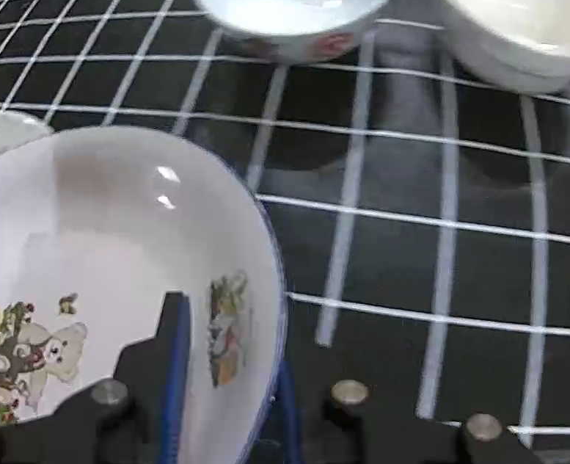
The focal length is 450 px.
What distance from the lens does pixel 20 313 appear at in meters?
0.142

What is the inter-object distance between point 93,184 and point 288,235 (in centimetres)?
9.6

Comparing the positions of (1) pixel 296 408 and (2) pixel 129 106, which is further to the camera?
(2) pixel 129 106

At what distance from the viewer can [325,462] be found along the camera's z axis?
0.071 m

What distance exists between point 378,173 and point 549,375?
131 mm

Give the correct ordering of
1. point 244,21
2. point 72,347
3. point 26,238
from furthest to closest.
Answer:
point 244,21, point 26,238, point 72,347

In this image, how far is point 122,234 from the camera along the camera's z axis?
5.90 inches

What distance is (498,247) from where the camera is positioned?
200mm

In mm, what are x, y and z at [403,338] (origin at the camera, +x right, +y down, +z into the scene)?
(53, 47, 189)

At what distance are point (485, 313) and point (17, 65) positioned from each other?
14.09 inches

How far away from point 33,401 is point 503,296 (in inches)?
7.73

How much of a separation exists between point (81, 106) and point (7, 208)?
133mm

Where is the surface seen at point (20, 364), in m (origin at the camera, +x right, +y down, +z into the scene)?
(-0.090, 0.049, 0.132)

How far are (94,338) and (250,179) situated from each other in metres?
0.120

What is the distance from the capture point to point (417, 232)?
20.7 centimetres

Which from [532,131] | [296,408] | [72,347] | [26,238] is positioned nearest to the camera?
[296,408]

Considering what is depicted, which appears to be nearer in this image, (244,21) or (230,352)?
(230,352)

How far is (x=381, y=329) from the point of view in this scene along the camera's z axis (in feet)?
0.629

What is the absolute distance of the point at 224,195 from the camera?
128 mm

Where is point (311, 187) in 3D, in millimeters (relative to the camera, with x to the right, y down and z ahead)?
(13, -22, 222)

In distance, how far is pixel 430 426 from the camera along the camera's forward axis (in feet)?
0.251

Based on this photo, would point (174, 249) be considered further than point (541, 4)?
No

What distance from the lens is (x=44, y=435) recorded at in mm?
68
